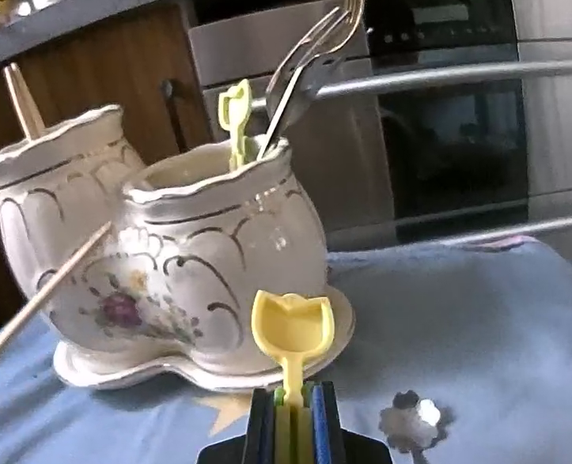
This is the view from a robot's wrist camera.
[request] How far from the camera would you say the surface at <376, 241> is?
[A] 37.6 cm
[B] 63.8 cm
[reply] B
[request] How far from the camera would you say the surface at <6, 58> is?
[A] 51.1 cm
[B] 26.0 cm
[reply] A
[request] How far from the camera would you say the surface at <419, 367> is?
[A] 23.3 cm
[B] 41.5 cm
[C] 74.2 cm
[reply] A
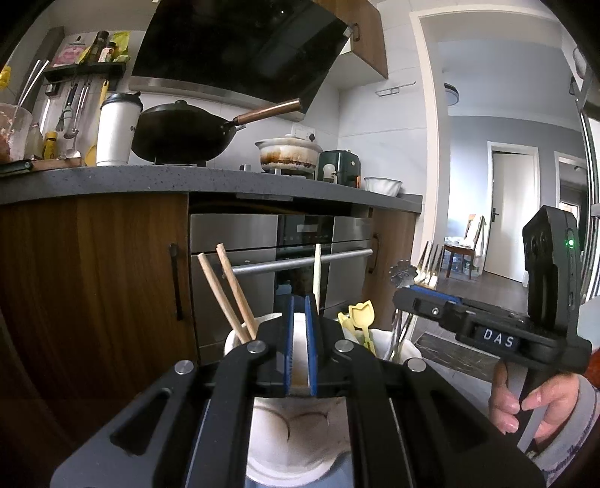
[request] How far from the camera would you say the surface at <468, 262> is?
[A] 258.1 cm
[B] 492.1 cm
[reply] A
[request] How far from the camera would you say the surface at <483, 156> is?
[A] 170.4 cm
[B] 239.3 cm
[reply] B
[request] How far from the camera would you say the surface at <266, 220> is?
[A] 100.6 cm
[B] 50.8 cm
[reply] B
